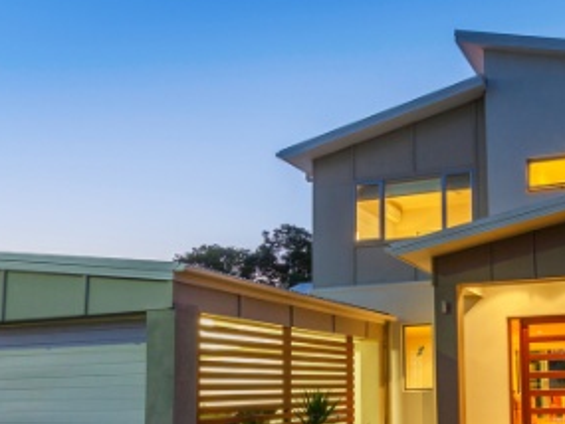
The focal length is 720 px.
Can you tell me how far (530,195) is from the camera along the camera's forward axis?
502 inches

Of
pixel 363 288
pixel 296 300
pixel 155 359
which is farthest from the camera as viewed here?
pixel 363 288

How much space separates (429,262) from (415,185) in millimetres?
2774

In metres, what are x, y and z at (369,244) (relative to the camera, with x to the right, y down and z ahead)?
(1.70, 0.63, 13.82)

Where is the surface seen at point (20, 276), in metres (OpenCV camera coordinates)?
(-2.99, 0.78, 8.96)

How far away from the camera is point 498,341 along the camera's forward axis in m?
12.3

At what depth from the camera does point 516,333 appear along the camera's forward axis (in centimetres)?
1228

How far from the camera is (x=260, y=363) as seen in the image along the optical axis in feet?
30.0

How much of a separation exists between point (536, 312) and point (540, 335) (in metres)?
0.46

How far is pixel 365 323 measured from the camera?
12.3 meters

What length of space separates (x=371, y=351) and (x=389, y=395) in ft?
2.89

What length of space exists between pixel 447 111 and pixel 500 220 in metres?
4.45

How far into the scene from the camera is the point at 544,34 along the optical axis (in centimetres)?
1355

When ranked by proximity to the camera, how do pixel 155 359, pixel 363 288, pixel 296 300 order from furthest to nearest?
pixel 363 288 > pixel 296 300 > pixel 155 359

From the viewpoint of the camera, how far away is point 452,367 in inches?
419

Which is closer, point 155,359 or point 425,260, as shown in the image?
point 155,359

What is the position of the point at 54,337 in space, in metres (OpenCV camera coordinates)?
(-2.69, 1.54, 9.10)

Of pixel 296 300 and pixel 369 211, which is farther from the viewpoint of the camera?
pixel 369 211

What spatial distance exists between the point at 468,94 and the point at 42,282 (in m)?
8.45

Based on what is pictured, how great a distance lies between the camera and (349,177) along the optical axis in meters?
14.4

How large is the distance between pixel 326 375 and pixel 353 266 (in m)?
3.52

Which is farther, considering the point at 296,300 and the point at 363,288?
the point at 363,288

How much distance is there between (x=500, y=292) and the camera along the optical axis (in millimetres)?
12445
